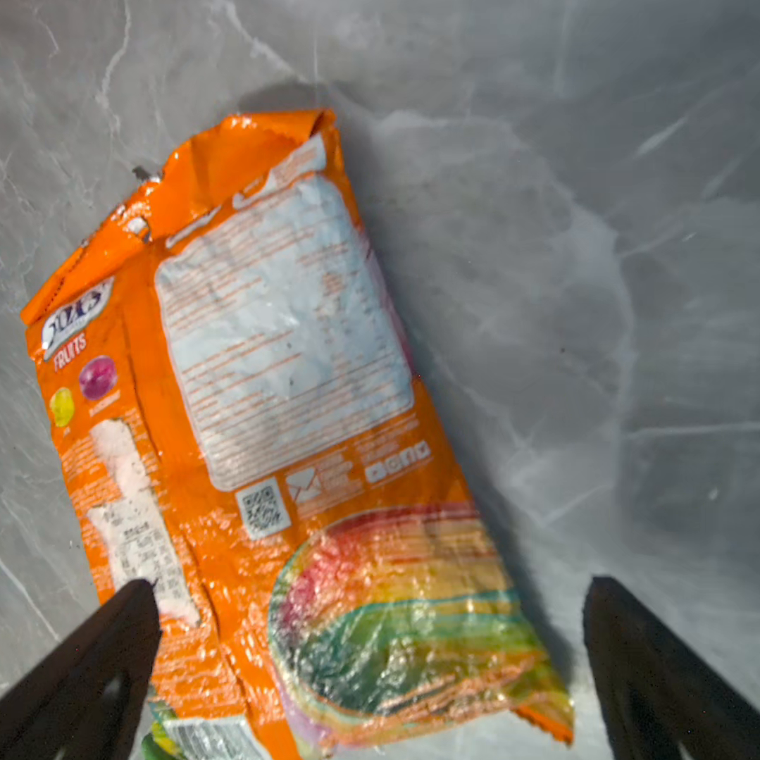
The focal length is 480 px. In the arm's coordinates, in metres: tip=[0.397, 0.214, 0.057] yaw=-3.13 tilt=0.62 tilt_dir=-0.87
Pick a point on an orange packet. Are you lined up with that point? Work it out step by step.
Orange packet: at (265, 481)
Where the gripper would land if lowered straight down: (402, 553)
Gap right in the picture: about -0.036 m
Gap up in the picture: about 0.014 m
Picture right, in the arm's axes = (cos(yaw), sin(yaw)) = (cos(-3.13), sin(-3.13)) = (-1.000, -0.012)
Picture up, in the arm's axes = (-sin(yaw), cos(yaw)) = (0.012, -1.000)
Move = gap right * picture right + gap up * picture up = -0.036 * (-1.000, -0.012) + 0.014 * (0.012, -1.000) = (0.036, -0.014) m
Goal = tip + move = (0.397, 0.214) + (0.036, -0.014) = (0.433, 0.200) m
Distance to move = sqrt(0.036^2 + (-0.014)^2) = 0.039 m
Lined up (within 0.02 m)? 0.039 >= 0.02, so no
